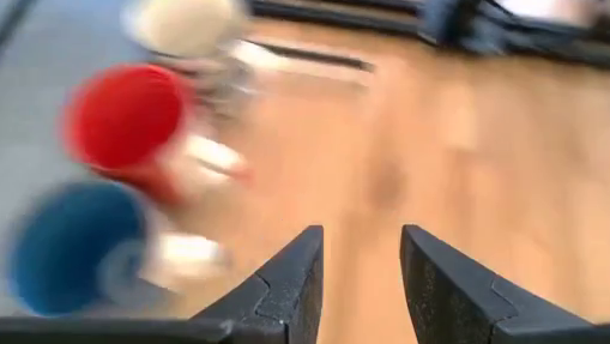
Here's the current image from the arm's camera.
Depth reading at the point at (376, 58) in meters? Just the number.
0.618

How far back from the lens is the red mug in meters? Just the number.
0.296

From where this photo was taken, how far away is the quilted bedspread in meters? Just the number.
No quilted bedspread in this image.

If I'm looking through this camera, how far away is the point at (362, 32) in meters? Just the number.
0.641

